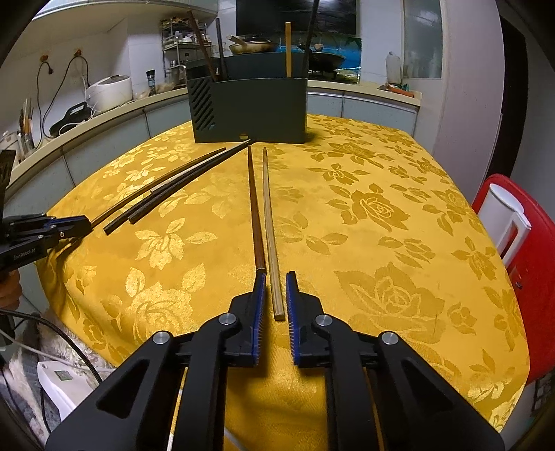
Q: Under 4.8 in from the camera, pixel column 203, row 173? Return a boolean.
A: false
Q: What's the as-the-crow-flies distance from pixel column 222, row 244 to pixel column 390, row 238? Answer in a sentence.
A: It comes to 5.4 in.
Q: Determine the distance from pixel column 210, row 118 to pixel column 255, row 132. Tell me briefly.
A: Close to 3.5 in.
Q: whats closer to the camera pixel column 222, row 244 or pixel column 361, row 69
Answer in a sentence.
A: Pixel column 222, row 244 is closer to the camera.
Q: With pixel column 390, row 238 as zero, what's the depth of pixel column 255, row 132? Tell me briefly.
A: Roughly 7.1 in farther from the camera.
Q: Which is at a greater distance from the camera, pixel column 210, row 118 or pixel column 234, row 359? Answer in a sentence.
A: My answer is pixel column 210, row 118.
